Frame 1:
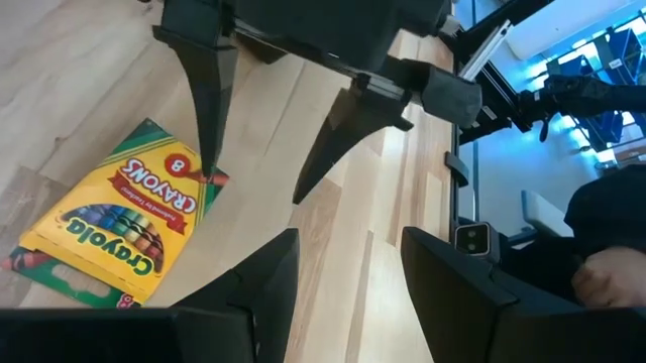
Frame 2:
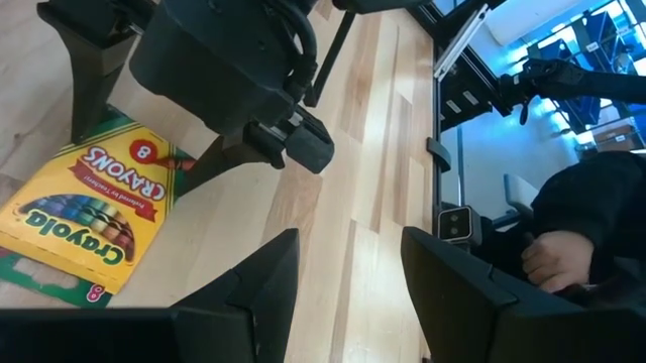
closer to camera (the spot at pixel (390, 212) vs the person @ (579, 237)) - the spot at pixel (390, 212)
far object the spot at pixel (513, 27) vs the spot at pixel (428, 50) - the spot at pixel (513, 27)
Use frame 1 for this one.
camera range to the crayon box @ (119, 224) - 19.3 centimeters
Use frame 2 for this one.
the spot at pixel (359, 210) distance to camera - 35.1 centimeters
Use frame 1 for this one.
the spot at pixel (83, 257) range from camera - 17.8 centimeters
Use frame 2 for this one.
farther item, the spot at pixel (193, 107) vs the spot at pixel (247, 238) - the spot at pixel (247, 238)
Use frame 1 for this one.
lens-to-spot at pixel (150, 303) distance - 20.0 centimeters
